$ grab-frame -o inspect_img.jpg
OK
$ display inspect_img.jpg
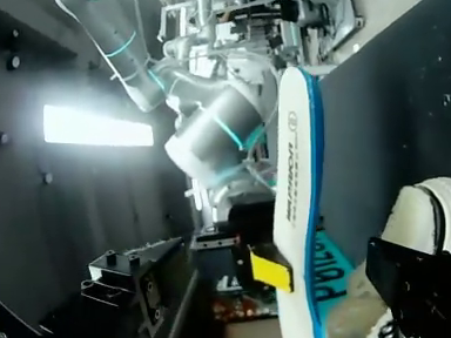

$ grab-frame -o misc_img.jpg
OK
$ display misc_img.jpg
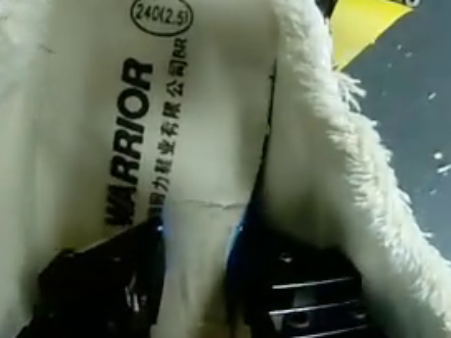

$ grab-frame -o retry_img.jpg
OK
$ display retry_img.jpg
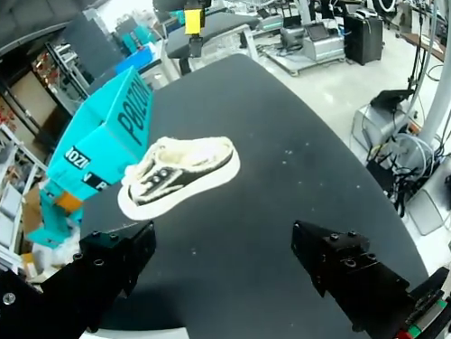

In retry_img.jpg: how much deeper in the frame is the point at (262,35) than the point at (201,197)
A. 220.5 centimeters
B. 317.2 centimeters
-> A
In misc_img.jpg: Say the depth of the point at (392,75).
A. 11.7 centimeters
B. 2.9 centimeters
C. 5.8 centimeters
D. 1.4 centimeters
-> A
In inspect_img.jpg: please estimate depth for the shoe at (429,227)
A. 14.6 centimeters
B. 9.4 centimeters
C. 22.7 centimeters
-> A
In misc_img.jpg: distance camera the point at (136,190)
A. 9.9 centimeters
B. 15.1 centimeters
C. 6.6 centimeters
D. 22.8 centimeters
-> A
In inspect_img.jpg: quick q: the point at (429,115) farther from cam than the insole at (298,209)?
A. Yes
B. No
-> A
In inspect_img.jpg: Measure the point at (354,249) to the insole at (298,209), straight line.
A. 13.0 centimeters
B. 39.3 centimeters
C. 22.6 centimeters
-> B
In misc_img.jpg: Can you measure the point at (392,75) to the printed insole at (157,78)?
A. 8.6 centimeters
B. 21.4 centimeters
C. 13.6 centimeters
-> A
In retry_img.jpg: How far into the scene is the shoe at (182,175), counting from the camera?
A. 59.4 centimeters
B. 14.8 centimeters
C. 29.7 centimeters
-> C
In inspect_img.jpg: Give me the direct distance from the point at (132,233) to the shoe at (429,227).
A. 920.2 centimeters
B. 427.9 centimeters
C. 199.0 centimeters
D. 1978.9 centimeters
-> B
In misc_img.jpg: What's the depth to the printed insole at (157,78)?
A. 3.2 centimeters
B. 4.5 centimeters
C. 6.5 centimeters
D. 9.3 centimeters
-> D
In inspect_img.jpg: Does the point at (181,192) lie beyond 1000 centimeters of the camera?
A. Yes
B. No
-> B
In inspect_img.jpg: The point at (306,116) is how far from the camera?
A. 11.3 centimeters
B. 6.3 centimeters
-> A
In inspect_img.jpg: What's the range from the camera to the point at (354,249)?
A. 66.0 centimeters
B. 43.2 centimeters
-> B
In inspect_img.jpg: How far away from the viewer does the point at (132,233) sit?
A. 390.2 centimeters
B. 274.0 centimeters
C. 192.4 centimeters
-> A
